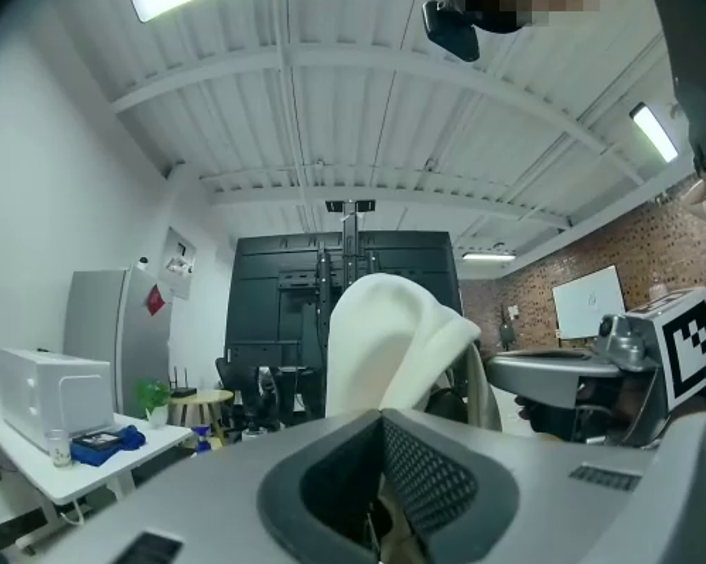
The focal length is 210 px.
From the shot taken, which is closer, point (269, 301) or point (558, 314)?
point (269, 301)

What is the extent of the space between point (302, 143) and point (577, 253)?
5.31 m

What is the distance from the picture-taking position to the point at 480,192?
299.8 centimetres

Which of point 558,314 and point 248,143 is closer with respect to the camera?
point 248,143

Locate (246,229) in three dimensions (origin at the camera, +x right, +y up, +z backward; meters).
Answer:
(-1.971, 0.984, -3.837)

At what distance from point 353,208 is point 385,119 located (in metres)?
1.53

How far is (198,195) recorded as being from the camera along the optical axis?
8.396 ft

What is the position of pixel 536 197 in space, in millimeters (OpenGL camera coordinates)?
(3123, 1587, -2824)

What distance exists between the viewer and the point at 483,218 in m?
3.57

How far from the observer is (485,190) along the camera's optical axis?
9.560 ft

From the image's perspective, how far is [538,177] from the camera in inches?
94.84

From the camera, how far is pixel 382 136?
7.247 feet

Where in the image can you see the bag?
(381, 339)

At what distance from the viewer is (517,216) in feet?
10.27

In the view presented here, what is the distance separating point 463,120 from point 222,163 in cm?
285.5

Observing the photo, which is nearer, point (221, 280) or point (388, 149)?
point (388, 149)

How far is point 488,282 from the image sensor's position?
17.313 ft

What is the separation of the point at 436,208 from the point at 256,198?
2.65 metres
